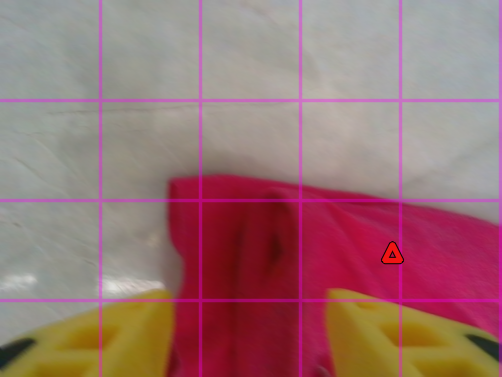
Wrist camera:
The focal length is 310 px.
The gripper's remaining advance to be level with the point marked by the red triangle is 7.9 cm.
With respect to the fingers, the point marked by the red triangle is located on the right.
